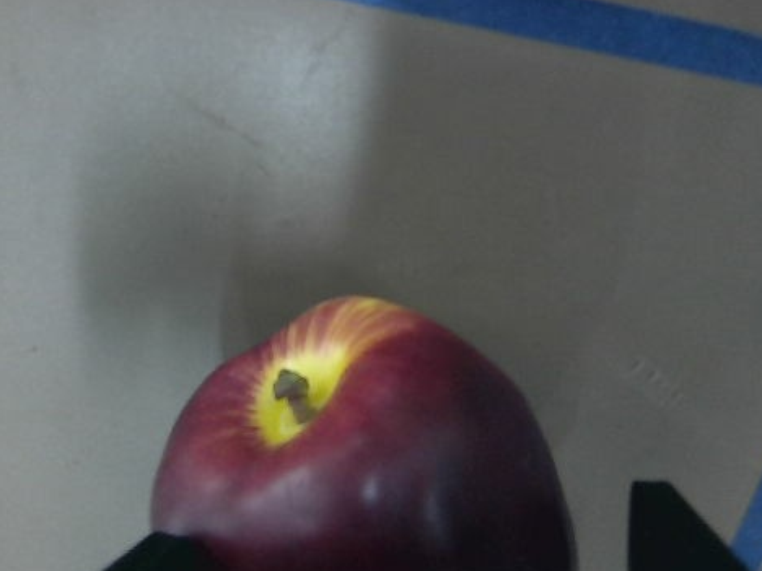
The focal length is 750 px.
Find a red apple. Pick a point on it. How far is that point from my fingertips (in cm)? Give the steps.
Where the fingertips would meet: pixel (395, 501), depth ≈ 16.0 cm
Red apple: pixel (359, 470), depth ≈ 12.2 cm
Forward = object depth - fingertip depth = 12.2 - 16.0 = -3.8 cm
Right of the fingertips ≈ -0.9 cm
Down from the fingertips ≈ -1.9 cm
Straight-line distance = √(forward² + right² + down²) = √((-3.8)² + (-0.9)² + (-1.9)²) = 4.3 cm
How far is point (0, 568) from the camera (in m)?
0.20
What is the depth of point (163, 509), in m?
0.14
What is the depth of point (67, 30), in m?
0.15
